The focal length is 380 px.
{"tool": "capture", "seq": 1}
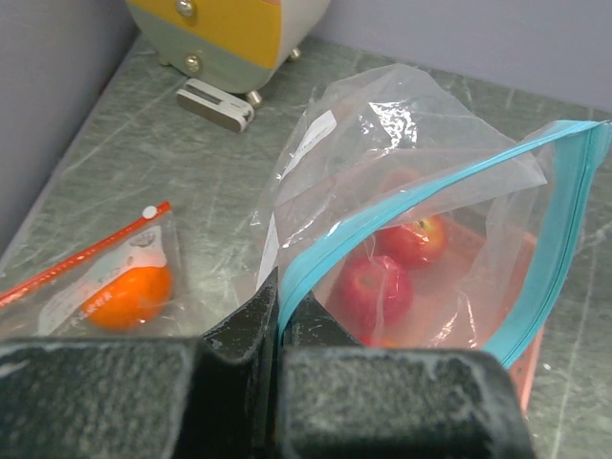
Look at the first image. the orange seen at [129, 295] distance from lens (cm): 32.9
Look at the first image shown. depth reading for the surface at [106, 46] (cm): 54.1
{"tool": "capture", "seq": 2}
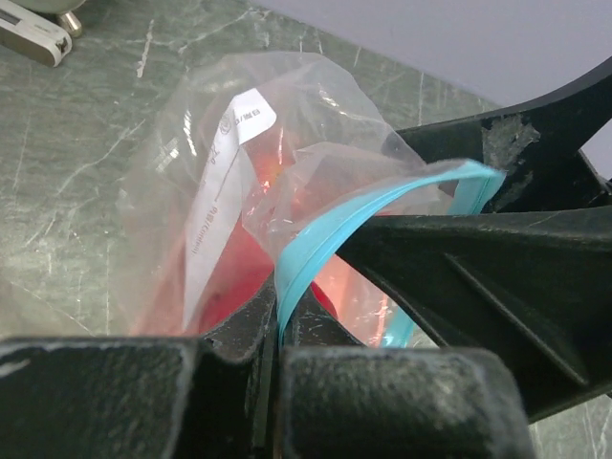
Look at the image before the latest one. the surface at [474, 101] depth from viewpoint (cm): 62.9
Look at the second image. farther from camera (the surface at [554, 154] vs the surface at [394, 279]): surface at [554, 154]
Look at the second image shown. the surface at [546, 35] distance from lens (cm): 67.5
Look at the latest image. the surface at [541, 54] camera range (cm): 71.4
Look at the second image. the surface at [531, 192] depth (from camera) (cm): 18.2
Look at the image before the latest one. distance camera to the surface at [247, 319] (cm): 9.1
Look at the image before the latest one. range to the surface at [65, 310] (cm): 33.9
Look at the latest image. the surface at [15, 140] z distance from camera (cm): 36.2
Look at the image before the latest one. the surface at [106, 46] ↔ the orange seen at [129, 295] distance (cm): 41.2
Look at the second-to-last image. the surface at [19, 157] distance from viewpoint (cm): 42.3
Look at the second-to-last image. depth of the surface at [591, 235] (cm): 53.5
